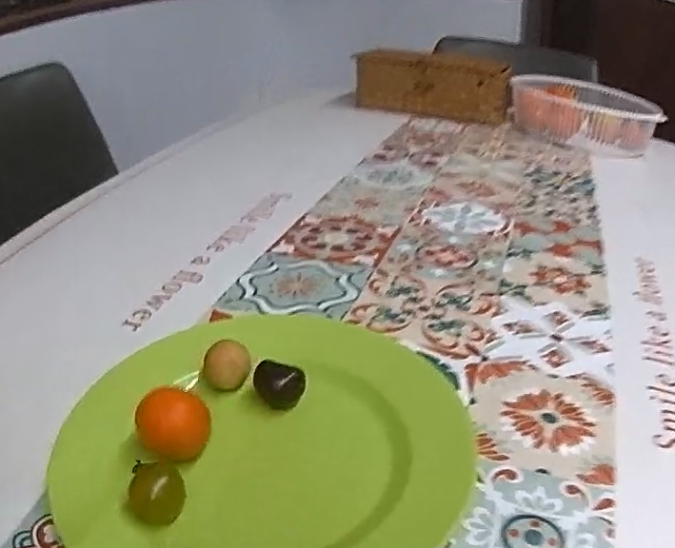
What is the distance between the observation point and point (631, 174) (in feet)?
2.510

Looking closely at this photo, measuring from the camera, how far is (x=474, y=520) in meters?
0.259

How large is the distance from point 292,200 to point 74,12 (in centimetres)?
95.5

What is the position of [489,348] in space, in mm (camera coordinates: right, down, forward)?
(103, 48, 385)

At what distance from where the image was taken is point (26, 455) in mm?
297

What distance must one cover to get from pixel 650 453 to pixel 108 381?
324 millimetres

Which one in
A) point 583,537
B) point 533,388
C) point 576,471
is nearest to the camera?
point 583,537

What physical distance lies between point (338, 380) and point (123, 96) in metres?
1.279

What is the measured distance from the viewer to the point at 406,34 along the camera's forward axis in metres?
1.833

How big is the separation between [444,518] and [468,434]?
56mm

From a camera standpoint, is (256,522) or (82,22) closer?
(256,522)

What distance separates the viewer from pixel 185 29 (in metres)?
1.571

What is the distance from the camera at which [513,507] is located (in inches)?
10.48

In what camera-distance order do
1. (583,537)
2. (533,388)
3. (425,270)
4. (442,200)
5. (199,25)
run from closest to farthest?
1. (583,537)
2. (533,388)
3. (425,270)
4. (442,200)
5. (199,25)

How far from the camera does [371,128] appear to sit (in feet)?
2.911

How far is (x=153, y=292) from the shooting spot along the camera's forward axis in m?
0.455

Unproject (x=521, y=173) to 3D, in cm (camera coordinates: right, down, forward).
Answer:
(23.2, -13.5, 72.2)

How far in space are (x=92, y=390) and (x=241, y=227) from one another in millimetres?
272

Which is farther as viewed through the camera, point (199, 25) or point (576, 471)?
point (199, 25)

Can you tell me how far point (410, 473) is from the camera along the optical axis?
0.272 meters

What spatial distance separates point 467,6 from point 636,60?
76.6 cm

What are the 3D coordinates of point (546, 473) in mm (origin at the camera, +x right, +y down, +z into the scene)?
(114, 102, 287)

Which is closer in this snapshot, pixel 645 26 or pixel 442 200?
pixel 442 200
